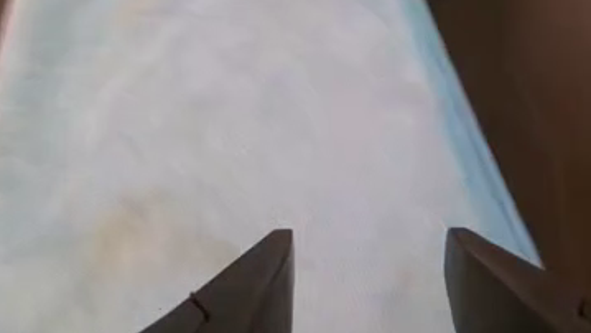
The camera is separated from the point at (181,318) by 69 mm.
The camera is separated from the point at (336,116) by 232 mm.
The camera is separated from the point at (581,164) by 207 mm.
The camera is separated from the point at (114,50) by 267 mm.
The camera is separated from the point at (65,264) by 200 mm.
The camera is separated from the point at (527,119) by 222 mm.
